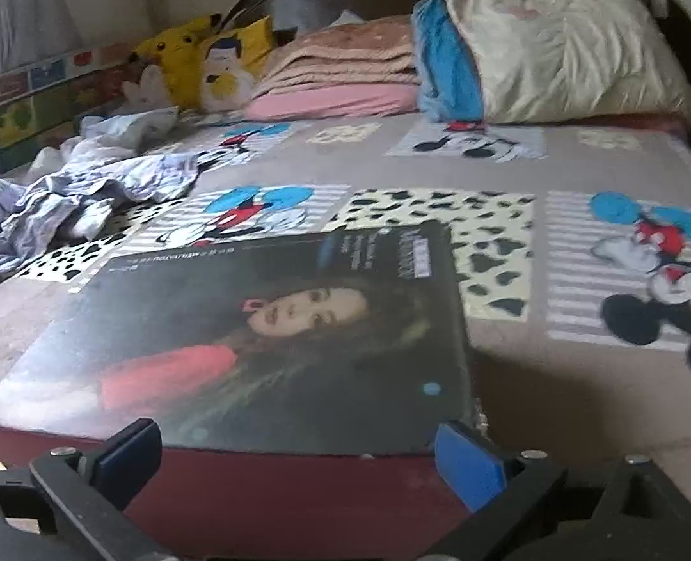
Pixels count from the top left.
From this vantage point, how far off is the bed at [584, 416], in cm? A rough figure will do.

Roughly 29 cm

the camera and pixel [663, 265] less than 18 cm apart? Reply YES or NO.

NO

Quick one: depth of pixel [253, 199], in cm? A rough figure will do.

Roughly 74 cm

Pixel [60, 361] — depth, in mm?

Roughly 247 mm

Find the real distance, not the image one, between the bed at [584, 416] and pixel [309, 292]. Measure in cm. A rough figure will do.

Roughly 21 cm

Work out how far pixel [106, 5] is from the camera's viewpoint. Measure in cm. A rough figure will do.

Roughly 152 cm

